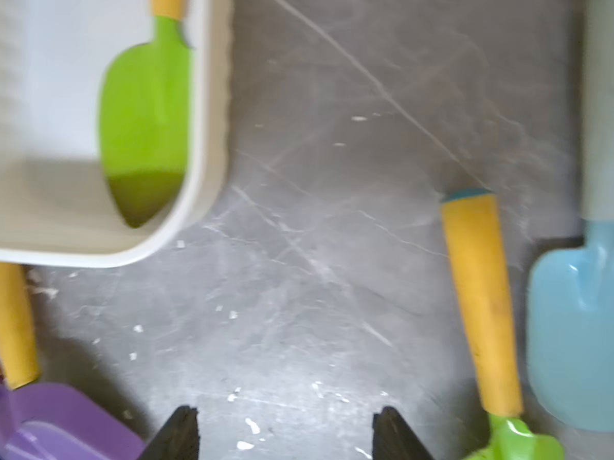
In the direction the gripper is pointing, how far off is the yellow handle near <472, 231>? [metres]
0.089 metres in the pointing direction.
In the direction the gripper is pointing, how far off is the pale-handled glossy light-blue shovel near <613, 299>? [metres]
0.078 metres in the pointing direction.
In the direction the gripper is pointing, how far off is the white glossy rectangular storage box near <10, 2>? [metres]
0.179 metres in the pointing direction.
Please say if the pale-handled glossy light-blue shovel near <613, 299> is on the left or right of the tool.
Going by the photo, right.
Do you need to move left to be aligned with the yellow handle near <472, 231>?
No
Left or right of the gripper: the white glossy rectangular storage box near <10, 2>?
Left, judging by the image.
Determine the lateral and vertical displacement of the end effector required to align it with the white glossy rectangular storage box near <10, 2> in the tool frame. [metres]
It's 0.164 metres left and 0.108 metres up in the gripper's frame.
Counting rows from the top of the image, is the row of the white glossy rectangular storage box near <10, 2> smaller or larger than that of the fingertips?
The row number is smaller for the white glossy rectangular storage box near <10, 2>.
